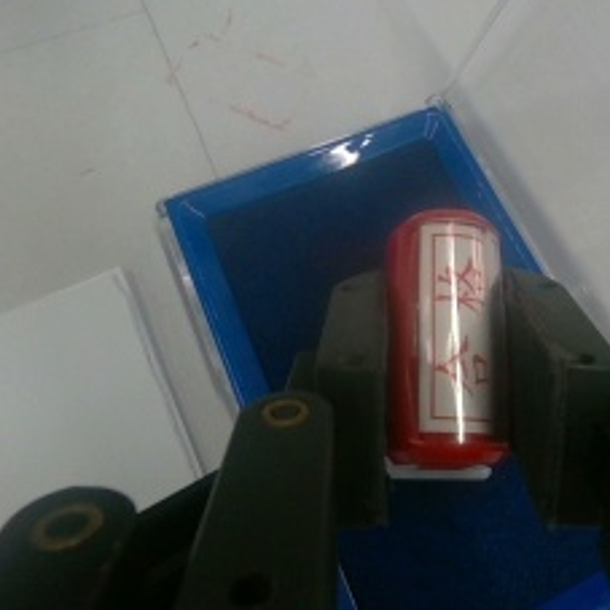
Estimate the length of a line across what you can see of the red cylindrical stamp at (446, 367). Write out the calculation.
Actual span ~ 4.1 cm
Endpoints: (444, 210), (448, 468)
Span in pixels = sqrt((448 - 444)**2 + (468 - 210)**2) = 258 px
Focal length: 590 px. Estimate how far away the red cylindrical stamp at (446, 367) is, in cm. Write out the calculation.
Distance = focal length * actual span / span in pixels = 590 * 4.1 / 258 = 9.4 cm
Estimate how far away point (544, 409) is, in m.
0.08
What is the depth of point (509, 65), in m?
0.20
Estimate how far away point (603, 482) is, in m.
0.07
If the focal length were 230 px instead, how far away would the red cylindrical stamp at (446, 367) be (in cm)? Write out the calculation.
Distance = focal length * actual span / span in pixels = 230 * 4.1 / 258 = 3.7 cm
